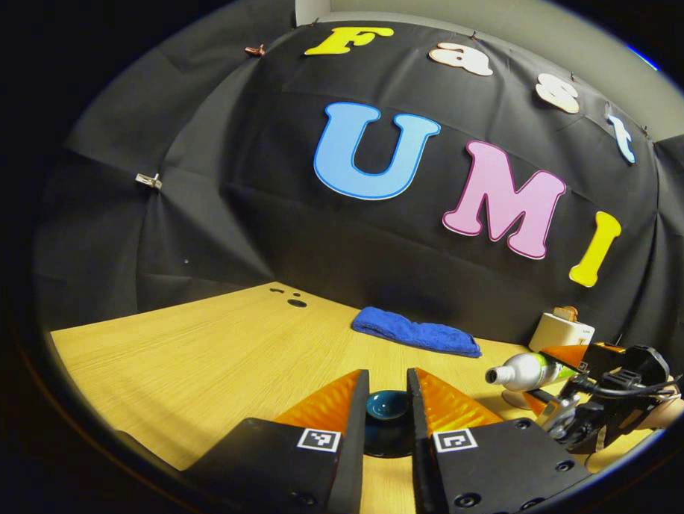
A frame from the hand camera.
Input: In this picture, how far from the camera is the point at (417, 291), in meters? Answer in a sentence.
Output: From the viewpoint of this photo, the point at (417, 291) is 0.698 m away.
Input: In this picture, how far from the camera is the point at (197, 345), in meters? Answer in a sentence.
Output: From the viewpoint of this photo, the point at (197, 345) is 0.290 m away.
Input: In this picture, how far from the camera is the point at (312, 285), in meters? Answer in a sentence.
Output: From the viewpoint of this photo, the point at (312, 285) is 0.797 m away.
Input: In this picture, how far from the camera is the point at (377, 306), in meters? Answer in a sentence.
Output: From the viewpoint of this photo, the point at (377, 306) is 0.742 m away.
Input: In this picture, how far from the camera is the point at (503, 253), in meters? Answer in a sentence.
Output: From the viewpoint of this photo, the point at (503, 253) is 0.612 m away.
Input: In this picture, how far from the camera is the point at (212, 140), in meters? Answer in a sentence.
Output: From the viewpoint of this photo, the point at (212, 140) is 0.613 m away.
